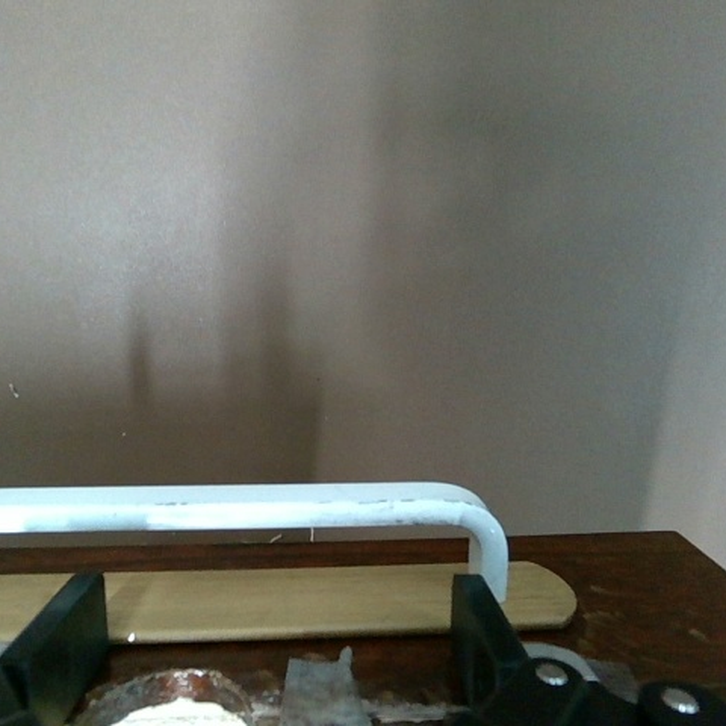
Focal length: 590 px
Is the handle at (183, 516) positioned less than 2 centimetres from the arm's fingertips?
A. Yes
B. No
B
